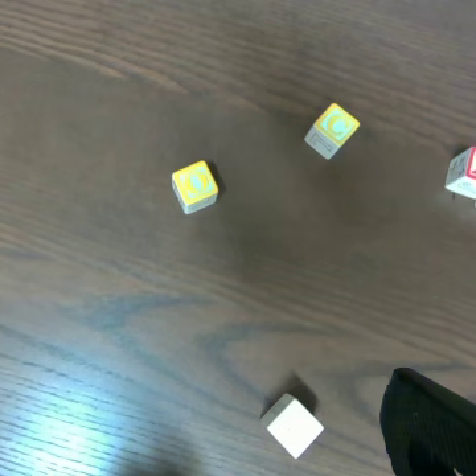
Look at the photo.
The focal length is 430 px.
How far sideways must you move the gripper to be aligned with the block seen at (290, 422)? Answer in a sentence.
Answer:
The side-to-side move that centers the gripper on the block seen at (290, 422) is 7.8cm right.
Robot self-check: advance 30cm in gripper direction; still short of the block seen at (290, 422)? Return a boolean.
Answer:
False
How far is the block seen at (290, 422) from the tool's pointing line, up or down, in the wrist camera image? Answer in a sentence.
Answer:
Aligning the fingers with the block seen at (290, 422), as seen in the wrist camera, takes a vertical move of 18.6cm down.
